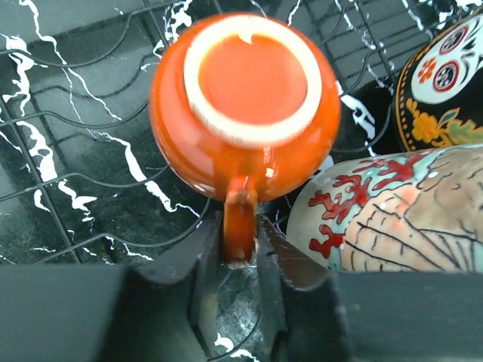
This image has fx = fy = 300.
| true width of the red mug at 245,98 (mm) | 78 |
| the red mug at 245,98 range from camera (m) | 0.107 |
